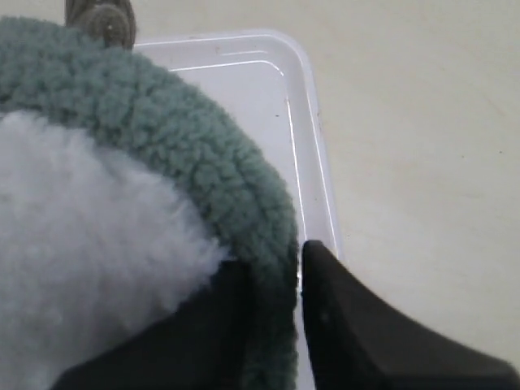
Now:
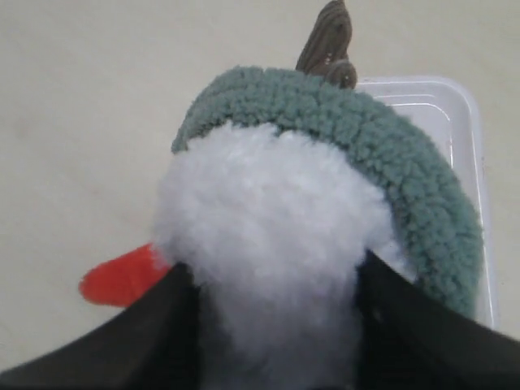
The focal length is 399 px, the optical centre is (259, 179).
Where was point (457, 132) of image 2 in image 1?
[293, 89]
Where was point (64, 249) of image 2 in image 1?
out of view
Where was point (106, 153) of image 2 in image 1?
out of view
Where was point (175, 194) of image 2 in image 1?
out of view
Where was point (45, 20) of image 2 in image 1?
out of view
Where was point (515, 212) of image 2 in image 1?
[352, 162]
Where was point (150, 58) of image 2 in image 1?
out of view
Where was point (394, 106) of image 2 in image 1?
[227, 65]
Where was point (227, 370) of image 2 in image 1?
out of view
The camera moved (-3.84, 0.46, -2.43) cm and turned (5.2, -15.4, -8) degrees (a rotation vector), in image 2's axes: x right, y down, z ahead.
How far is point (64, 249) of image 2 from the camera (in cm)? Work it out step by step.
In image 1: out of view, so can't triangulate
Estimated depth ~ 29.9 cm
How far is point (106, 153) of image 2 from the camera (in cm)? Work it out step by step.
In image 1: out of view, so can't triangulate
Estimated depth ~ 31.1 cm
